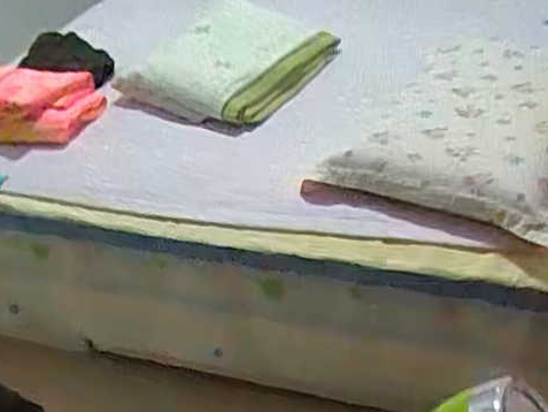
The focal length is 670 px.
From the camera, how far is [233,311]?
128.2cm

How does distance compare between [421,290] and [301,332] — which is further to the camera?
[301,332]

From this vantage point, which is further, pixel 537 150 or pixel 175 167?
pixel 175 167

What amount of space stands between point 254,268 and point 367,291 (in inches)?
8.11

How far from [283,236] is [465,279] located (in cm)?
32.0

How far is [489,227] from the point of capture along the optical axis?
3.569 ft

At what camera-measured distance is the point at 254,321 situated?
128.0cm

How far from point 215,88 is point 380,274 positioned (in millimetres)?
627

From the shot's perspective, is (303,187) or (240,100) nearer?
(303,187)

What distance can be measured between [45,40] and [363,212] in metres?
1.125

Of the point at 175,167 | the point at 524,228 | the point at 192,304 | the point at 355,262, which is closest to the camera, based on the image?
the point at 524,228

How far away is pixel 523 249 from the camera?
1.052 m

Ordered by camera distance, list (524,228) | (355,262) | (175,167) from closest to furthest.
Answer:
(524,228) → (355,262) → (175,167)

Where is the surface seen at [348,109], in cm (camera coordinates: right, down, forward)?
(18.1, -23.3, 163.7)

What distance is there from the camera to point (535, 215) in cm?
103.0

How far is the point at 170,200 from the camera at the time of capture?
133.4 centimetres

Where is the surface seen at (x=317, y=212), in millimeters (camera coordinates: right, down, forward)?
(78, 11, 1206)

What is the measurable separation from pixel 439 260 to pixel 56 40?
119.6cm

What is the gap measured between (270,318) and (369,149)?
364 millimetres

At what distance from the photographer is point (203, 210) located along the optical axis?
1.264m

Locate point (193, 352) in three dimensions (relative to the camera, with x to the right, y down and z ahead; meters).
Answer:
(-0.169, 0.307, 1.410)

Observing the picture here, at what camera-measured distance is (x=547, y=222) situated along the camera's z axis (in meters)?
1.026

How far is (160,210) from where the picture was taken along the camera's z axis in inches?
51.40
